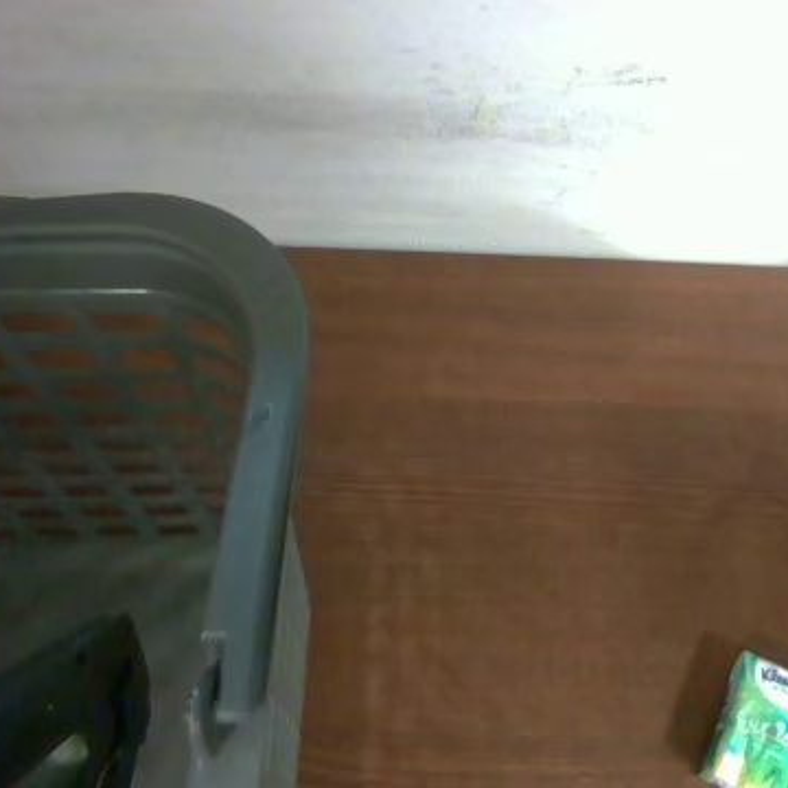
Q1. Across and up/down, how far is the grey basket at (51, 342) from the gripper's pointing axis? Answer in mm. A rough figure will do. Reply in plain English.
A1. Go 177 mm to the left and 31 mm down.

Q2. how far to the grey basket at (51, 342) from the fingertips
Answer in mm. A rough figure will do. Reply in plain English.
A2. Distance is 260 mm.

